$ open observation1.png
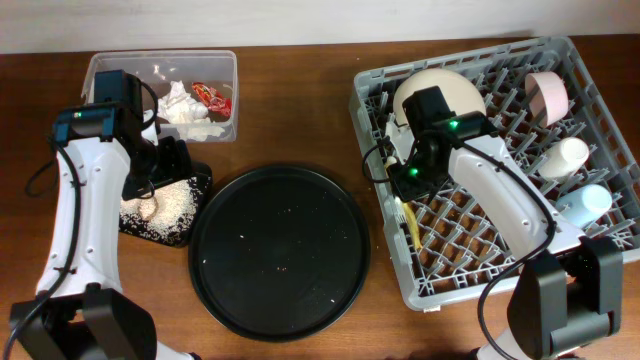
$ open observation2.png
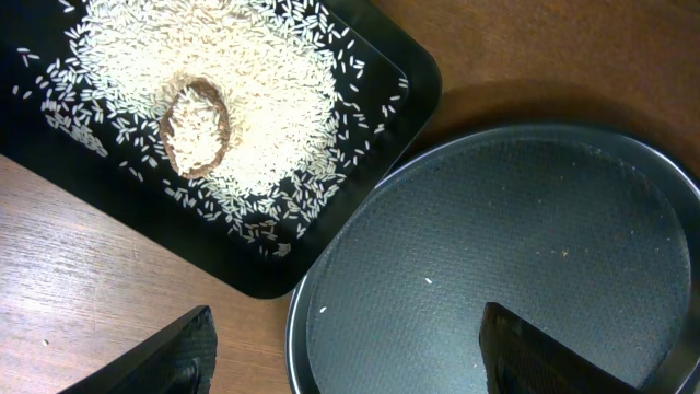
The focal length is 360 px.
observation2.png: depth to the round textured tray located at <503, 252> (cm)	27.4
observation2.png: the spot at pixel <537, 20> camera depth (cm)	23.2
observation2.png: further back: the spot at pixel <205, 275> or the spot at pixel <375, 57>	spot at pixel <205, 275>
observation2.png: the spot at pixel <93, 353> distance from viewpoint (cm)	28.5
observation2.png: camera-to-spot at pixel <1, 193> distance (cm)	24.6
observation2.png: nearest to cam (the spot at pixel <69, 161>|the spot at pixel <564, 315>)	spot at pixel <69, 161>
